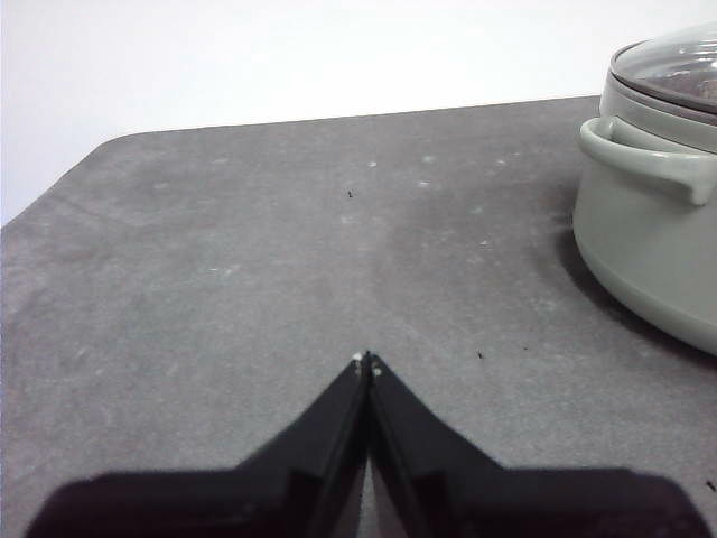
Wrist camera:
viewer distance to the pot near 655,248 (cm):
26.7
viewer distance to point 164,423 (cm):
27.8
viewer distance to point 606,21 (cm):
70.9
viewer distance to point 106,352 (cm):
33.2
viewer distance to point 9,288 (cm):
40.9
viewer distance to point 187,361 (cm):
31.8
point 110,438 compared to point 456,342, nearer:
point 110,438
distance the pot near 655,248 to point 187,361 (cm):
27.6
